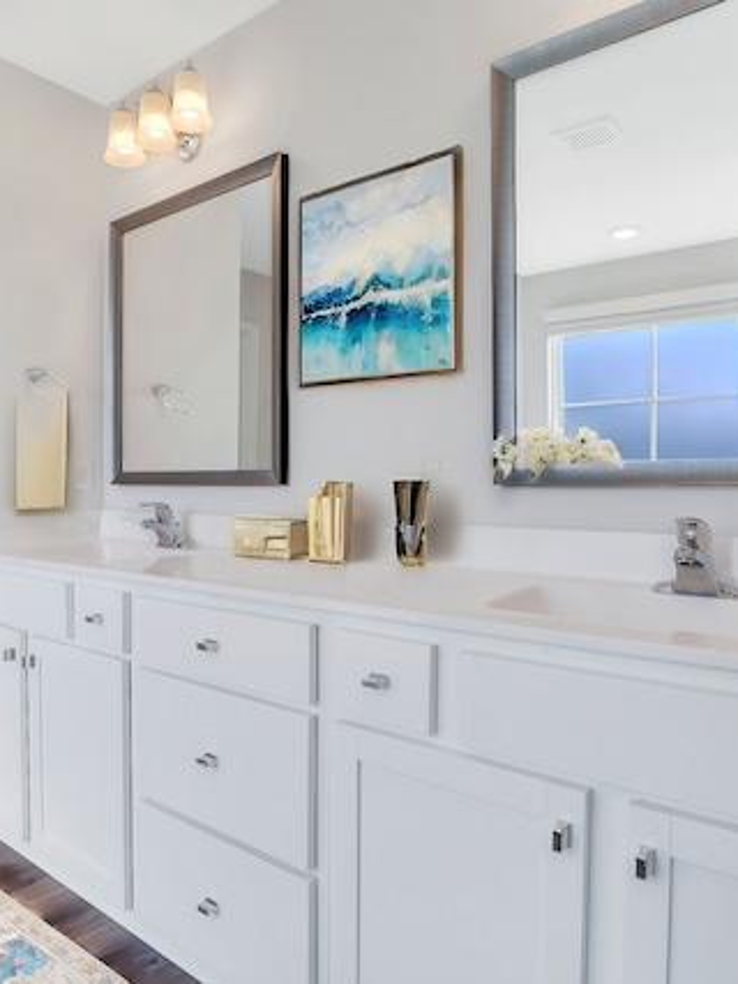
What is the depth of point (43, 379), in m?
2.40
